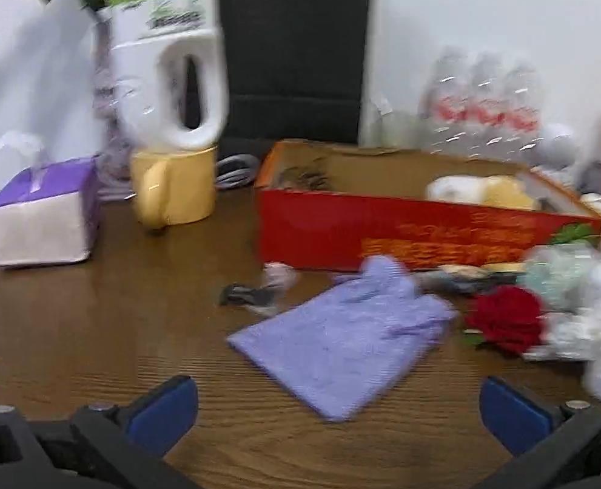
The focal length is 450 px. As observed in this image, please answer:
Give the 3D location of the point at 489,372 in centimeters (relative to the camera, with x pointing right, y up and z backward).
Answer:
(11.9, -8.0, -26.1)

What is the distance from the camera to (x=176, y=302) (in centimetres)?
32.9

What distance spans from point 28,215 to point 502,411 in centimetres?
38.1

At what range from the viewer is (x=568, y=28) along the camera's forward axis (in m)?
0.612

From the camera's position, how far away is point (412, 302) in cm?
30.8

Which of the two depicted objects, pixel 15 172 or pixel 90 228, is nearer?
pixel 90 228

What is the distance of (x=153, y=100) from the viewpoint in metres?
0.419

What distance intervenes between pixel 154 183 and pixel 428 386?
0.303 metres

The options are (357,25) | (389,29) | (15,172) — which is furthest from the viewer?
(15,172)

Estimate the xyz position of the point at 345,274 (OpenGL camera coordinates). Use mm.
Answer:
(38, -25, -379)

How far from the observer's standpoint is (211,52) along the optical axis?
438mm

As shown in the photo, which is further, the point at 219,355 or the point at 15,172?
the point at 15,172

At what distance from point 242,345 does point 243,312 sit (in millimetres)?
51

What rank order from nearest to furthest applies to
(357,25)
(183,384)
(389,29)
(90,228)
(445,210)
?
(183,384), (445,210), (90,228), (357,25), (389,29)

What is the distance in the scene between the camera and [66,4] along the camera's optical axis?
24.81 inches

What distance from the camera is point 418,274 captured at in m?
0.363

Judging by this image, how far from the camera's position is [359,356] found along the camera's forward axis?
0.863ft

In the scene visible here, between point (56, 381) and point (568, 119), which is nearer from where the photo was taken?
point (56, 381)

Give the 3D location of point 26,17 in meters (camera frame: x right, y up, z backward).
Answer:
(-0.505, 0.413, -0.637)

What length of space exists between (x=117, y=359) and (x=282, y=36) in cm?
46.6

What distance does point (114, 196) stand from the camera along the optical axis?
53.8 centimetres

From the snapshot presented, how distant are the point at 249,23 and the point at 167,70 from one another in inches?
7.45

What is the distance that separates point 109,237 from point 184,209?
0.276 ft
